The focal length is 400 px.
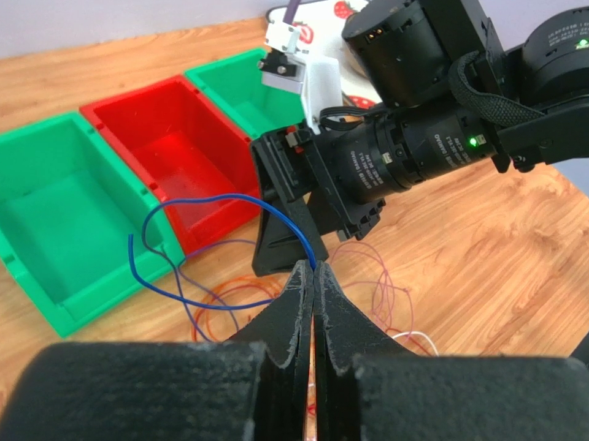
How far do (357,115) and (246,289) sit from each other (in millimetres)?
217

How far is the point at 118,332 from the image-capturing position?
0.37 meters

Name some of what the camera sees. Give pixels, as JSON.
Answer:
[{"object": "blue cable", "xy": [222, 197]}]

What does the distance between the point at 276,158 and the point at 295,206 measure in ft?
0.12

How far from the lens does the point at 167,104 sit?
473 millimetres

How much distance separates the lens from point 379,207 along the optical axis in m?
0.33

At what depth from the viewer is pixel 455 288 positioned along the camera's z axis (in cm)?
46.9

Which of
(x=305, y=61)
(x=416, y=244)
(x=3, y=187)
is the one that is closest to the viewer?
(x=305, y=61)

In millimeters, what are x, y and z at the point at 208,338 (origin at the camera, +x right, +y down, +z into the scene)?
(-81, 112, 381)

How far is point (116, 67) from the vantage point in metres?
0.56

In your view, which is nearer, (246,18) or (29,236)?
(29,236)

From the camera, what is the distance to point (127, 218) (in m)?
0.43

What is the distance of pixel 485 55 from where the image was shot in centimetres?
20.4

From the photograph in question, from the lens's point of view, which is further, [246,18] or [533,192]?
[246,18]

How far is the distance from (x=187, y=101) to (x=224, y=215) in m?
0.15

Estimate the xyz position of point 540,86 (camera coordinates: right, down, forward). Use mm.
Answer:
(126, -68, 196)

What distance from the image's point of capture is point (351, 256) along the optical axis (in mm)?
465

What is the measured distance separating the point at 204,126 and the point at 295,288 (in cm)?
39.2
